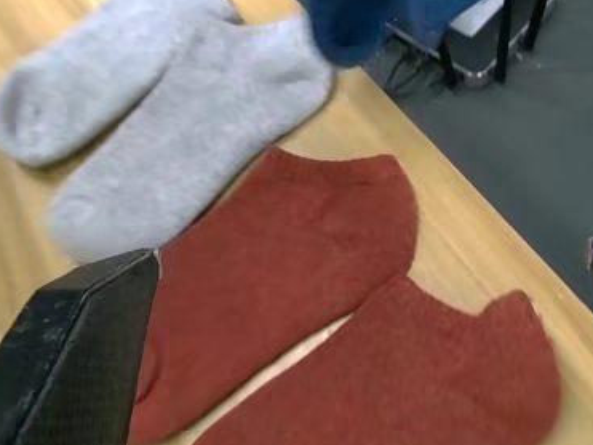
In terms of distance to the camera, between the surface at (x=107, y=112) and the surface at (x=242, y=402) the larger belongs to the surface at (x=107, y=112).
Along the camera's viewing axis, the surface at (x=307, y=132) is 35.4cm out.
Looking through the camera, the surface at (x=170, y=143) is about 35.5cm away.
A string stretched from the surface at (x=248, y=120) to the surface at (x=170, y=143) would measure 4.6cm.
